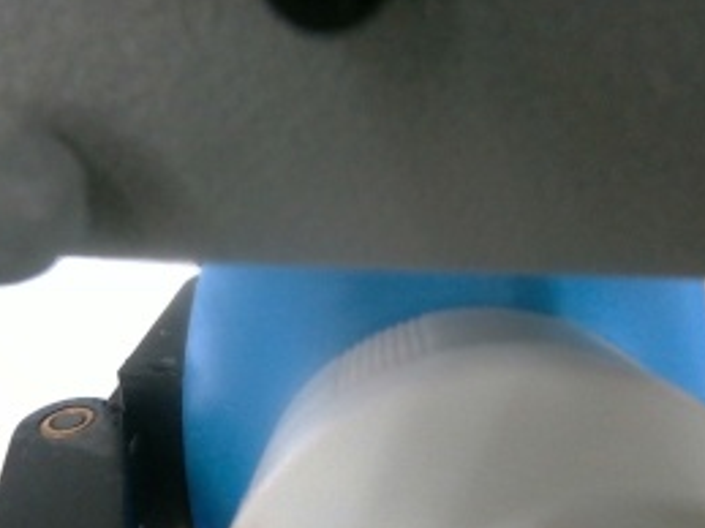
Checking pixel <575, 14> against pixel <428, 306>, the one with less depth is pixel <575, 14>.
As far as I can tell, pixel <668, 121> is 2.1 in from the camera.
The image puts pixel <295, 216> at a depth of 2.1 in.
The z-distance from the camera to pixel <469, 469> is 2.2 in.
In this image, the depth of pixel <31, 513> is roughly 2.7 in.
